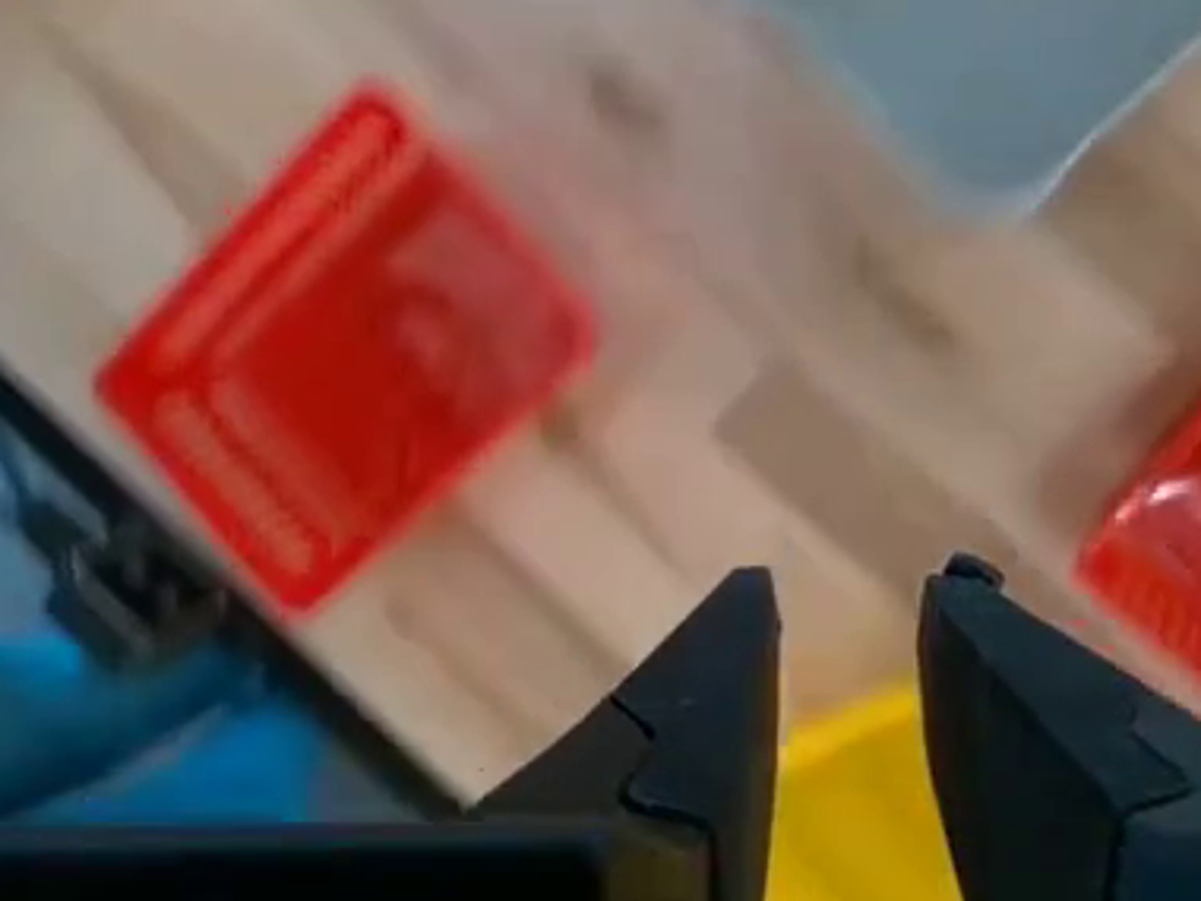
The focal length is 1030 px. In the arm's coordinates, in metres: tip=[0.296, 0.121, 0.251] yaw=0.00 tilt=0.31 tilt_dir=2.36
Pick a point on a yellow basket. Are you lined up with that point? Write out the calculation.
Yellow basket: pixel (829, 842)
Spot straight below the gripper: (946, 383)
Gap right in the image ≈ -0.038 m
Gap up in the image ≈ -0.173 m
Image right, in the arm's axes = (cos(yaw), sin(yaw)) = (cos(0.00), sin(0.00)) = (1.000, 0.000)
Image up, in the arm's axes = (-sin(yaw), cos(yaw)) = (0.000, 1.000)
Move = gap right × image right + gap up × image up = -0.038 × (1.000, 0.000) + (-0.173) × (0.000, 1.000) = (-0.038, -0.173) m
Goal = tip + move = (0.296, 0.121) + (-0.038, -0.173) = (0.258, -0.052) m
Length of the move = √((-0.038)² + (-0.173)²) = 0.177 m
Lined up (within 0.02 m)? 0.177 ≥ 0.02, so no
